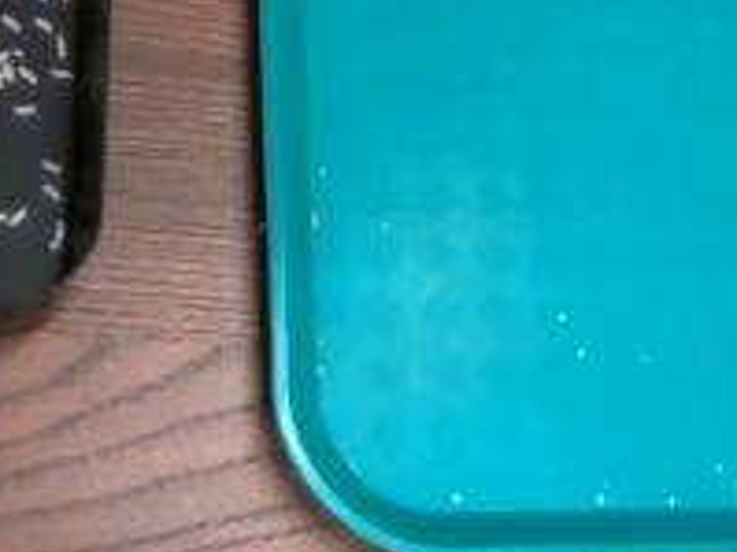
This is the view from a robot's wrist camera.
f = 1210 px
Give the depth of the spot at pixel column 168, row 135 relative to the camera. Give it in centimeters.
35.9cm from the camera.
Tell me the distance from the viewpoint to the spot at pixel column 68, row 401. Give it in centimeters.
It's 33.4cm away.
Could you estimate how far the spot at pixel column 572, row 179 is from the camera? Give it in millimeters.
Its depth is about 382mm.
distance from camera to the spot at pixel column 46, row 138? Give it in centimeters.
Roughly 34.7cm.
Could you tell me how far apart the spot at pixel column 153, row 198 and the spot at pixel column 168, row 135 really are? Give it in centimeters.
They're about 2.0cm apart.
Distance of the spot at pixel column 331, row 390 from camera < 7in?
no
